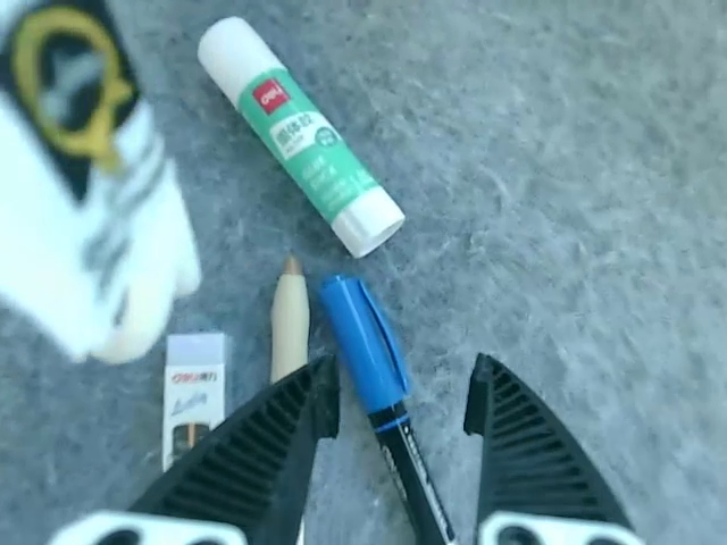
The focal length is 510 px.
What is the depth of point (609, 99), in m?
0.188
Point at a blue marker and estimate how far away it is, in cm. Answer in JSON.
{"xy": [369, 342], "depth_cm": 15.4}
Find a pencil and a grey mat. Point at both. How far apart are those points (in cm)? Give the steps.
Pencil: pixel (290, 319), depth ≈ 15.5 cm
Grey mat: pixel (568, 170), depth ≈ 18.1 cm
Difference in the image plane ≈ 10.6 cm
Depth difference = 18.1 - 15.5 = 2.6 cm
Distance = √(difference in the image plane² + depth difference²) = √(10.6² + 2.6²) = 10.9 cm
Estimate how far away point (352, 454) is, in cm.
15.4
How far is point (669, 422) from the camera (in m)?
0.166
